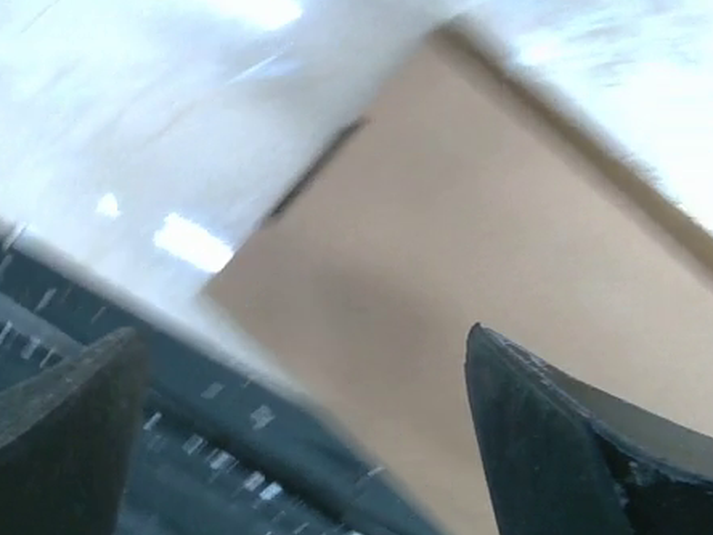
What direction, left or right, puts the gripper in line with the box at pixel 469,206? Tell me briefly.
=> Right for the box at pixel 469,206.
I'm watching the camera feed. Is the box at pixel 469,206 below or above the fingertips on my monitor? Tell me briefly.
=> The box at pixel 469,206 appears above the fingertips in the photo.
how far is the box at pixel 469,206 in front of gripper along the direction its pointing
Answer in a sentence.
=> That'd be 10.0 centimeters.
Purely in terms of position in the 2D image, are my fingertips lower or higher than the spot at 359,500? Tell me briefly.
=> The fingertips are higher in the 2D image.
